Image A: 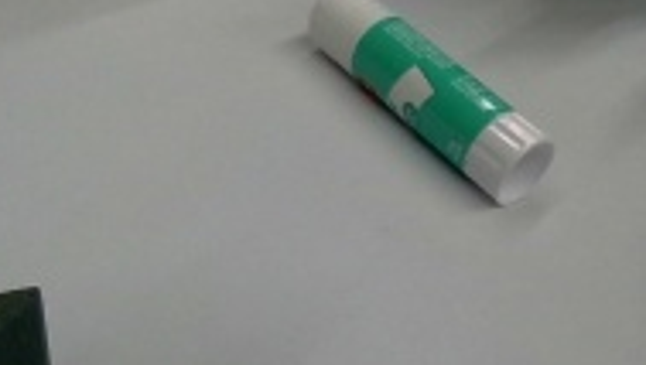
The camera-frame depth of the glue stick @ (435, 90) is 23.4 cm.
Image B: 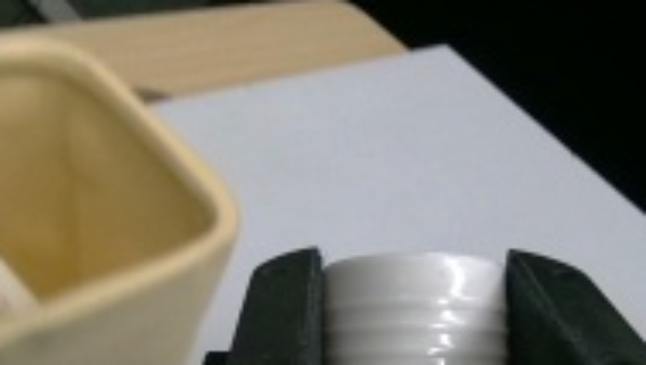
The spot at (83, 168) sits 21.3 cm from the camera.
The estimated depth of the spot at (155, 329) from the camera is 16.8 cm.
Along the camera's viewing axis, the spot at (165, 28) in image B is 47.5 cm out.
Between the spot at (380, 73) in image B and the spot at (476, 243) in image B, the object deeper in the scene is the spot at (380, 73) in image B.
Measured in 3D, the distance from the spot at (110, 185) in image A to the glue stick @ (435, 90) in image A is 10.2 cm.
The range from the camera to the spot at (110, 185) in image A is 20.3 cm.
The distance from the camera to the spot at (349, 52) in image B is 54.3 cm.
